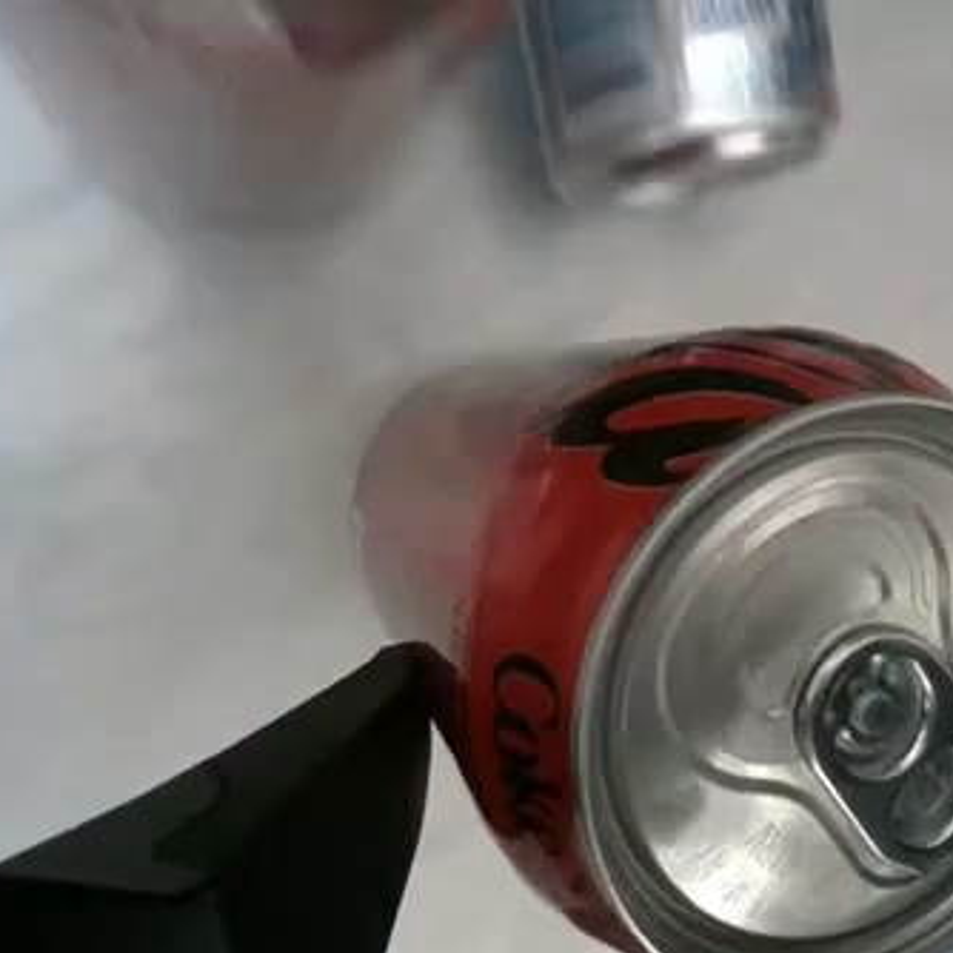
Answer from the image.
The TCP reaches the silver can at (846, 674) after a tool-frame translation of 0 inches right, 1 inch up and 1 inch back.
